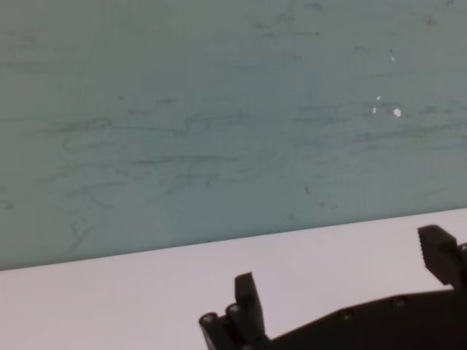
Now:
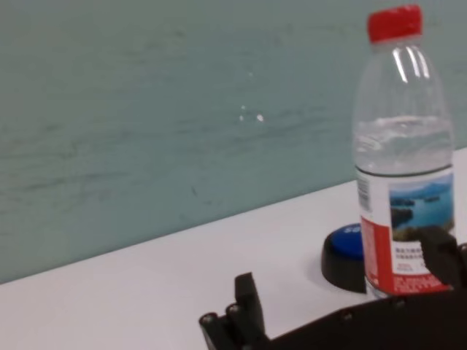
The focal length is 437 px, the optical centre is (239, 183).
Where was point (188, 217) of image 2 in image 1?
[297, 218]
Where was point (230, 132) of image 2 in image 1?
[358, 126]
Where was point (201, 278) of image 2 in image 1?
[307, 291]
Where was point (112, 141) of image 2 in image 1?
[227, 124]
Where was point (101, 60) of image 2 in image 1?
[227, 33]
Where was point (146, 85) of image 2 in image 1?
[271, 65]
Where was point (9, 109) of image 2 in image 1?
[128, 78]
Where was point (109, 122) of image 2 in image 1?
[226, 102]
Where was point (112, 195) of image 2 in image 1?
[219, 182]
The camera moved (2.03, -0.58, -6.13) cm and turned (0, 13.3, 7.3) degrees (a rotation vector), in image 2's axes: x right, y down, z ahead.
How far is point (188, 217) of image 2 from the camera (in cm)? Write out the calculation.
Match in image 1: (297, 218)
Lens distortion: small
With the camera's turn undone = (297, 218) rotated by (0, -13.3, -7.3) degrees = (199, 217)
Disparity in x = 199 − 188 = 11 px
Pixels from centre = 199 − 239 = -40 px
Depth = (focal length × move right − pixels from centre × move ahead) ÷ disparity = (437 × 2.03 − (-40) × (-6.13)) ÷ 11 = (887.11 − 245.2) ÷ 11 = 641.91 ÷ 11 = 58.4 cm
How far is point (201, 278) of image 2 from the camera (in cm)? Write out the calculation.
Match in image 1: (307, 291)
Lens distortion: small
With the camera's turn undone = (307, 291) rotated by (0, -13.3, -7.3) degrees = (218, 287)
Disparity in x = 218 − 201 = 17 px
Pixels from centre = 218 − 239 = -21 px
Depth = (focal length × move right − pixels from centre × move ahead) ÷ disparity = (437 × 2.03 − (-21) × (-6.13)) ÷ 17 = (887.11 − 128.73) ÷ 17 = 758.38 ÷ 17 = 44.6 cm
